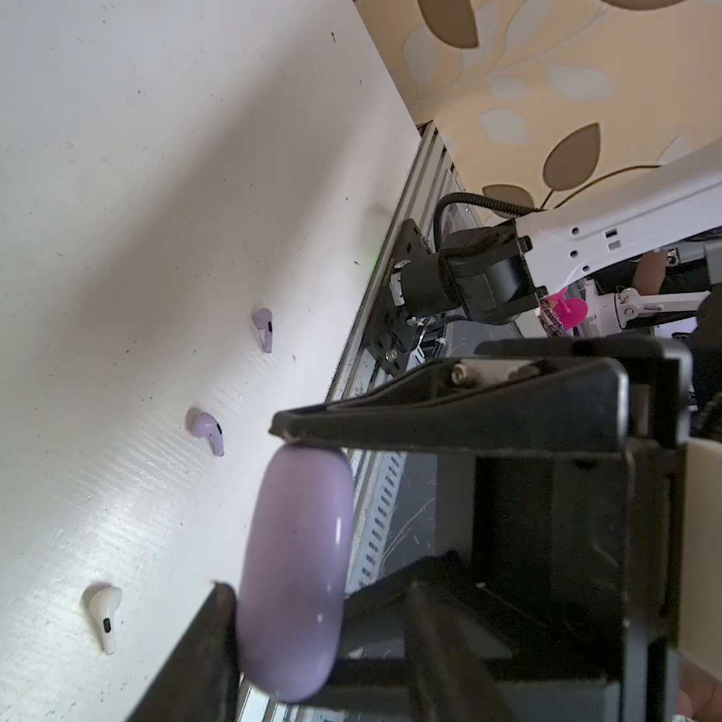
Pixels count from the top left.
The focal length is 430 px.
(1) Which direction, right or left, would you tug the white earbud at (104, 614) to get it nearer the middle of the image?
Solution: Right
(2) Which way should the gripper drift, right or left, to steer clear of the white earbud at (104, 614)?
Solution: Right
